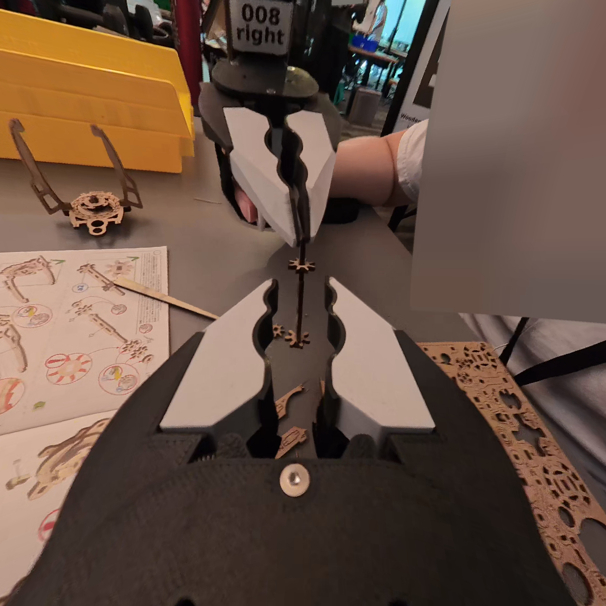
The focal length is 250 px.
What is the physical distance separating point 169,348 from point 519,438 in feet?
0.90

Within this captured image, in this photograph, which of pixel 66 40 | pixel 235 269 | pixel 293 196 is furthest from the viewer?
pixel 66 40

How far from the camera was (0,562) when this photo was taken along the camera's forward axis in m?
0.10

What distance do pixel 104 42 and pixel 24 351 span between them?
1.530 feet

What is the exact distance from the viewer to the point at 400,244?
1.166 ft

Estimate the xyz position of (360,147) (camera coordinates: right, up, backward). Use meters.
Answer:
(0.083, 0.225, -0.367)

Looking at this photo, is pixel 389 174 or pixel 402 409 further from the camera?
pixel 389 174

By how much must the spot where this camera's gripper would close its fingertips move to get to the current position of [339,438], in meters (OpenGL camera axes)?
(0.024, -0.102, -0.012)

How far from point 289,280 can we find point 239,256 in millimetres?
60

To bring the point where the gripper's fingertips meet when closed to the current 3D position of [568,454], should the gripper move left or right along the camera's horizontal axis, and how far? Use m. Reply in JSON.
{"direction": "right", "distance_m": 0.202}

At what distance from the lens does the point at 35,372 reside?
154mm

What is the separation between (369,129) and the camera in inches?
145.82

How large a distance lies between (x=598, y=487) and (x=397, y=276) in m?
0.23

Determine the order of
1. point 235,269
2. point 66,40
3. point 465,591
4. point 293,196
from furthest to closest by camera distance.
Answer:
point 66,40 → point 235,269 → point 293,196 → point 465,591

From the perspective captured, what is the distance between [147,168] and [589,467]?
0.56 metres

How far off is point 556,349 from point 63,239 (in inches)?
17.89

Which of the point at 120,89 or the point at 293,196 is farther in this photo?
the point at 120,89

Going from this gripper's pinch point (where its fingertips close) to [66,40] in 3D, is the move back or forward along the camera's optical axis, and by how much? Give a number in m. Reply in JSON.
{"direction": "forward", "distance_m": 0.202}

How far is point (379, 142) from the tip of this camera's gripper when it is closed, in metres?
0.35

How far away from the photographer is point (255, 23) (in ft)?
0.55

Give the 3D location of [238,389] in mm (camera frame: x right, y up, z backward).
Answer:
(-18, -25, -73)

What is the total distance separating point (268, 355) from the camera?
0.649 ft

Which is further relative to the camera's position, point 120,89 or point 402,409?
point 120,89

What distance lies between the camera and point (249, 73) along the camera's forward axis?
174mm

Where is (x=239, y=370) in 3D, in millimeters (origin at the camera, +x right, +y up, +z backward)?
(-20, -21, -79)

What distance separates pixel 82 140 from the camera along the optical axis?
0.29 m

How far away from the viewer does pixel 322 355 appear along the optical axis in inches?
8.17
